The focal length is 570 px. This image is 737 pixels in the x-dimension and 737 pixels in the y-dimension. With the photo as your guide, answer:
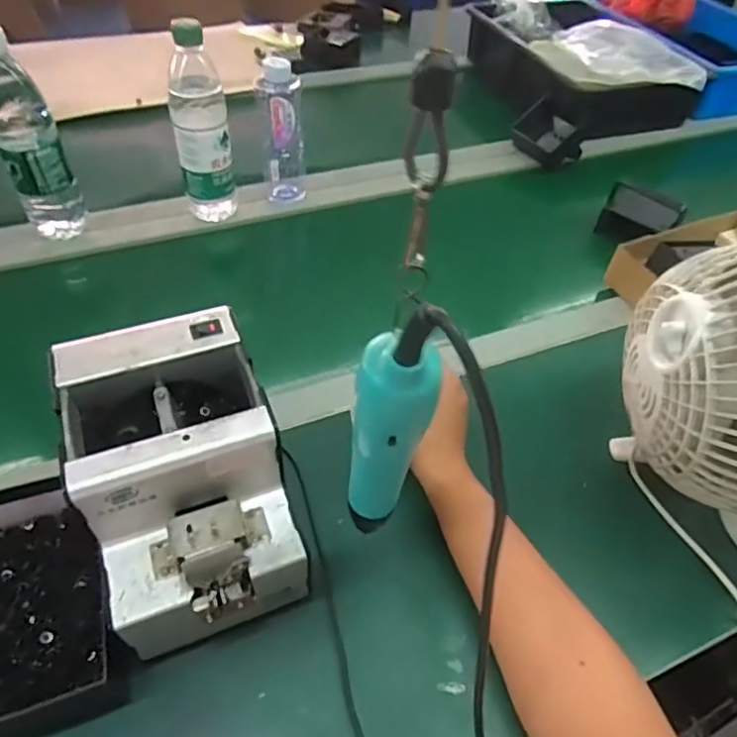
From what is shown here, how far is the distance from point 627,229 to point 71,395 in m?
0.706

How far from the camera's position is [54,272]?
73.0cm

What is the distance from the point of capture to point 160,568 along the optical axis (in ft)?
1.187

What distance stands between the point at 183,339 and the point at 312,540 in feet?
0.619

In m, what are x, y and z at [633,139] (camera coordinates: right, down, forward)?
(0.452, -0.391, 0.972)

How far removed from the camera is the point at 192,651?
0.402 metres

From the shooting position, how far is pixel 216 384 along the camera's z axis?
1.425ft

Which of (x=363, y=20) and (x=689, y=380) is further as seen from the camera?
(x=363, y=20)

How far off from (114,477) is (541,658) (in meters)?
0.287

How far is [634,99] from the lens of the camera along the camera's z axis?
924 millimetres

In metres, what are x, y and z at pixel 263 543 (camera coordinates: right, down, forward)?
(-0.069, 0.116, 0.377)

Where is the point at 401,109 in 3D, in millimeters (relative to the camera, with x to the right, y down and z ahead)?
(68, -533, 1172)

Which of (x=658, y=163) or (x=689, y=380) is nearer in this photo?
(x=689, y=380)

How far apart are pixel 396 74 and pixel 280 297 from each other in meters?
0.565

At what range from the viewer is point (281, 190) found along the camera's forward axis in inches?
31.78

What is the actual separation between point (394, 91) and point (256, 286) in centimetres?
57.6

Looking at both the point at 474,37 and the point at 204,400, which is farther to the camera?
the point at 474,37

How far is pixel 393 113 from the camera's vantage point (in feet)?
3.877

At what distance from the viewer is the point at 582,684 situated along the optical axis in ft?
1.131

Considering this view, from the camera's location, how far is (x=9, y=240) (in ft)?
2.334

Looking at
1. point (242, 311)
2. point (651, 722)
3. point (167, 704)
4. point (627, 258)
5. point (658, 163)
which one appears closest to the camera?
point (651, 722)

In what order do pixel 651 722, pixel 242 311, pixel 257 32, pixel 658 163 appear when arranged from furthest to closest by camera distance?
1. pixel 257 32
2. pixel 658 163
3. pixel 242 311
4. pixel 651 722

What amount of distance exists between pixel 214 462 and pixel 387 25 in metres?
1.303
